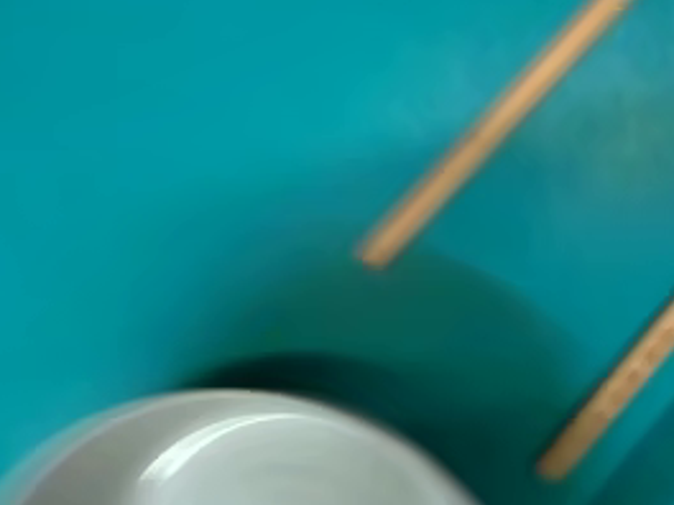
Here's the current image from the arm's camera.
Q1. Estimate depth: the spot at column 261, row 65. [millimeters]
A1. It's about 205 millimeters away.

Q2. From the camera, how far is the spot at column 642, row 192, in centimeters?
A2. Roughly 18.9 centimeters.

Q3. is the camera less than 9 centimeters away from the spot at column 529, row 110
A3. No.

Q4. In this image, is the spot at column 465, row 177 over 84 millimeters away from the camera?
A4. Yes.

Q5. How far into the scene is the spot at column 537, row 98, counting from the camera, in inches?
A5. That's 7.5 inches.

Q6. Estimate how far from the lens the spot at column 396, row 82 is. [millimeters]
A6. The camera is 199 millimeters from the spot at column 396, row 82.

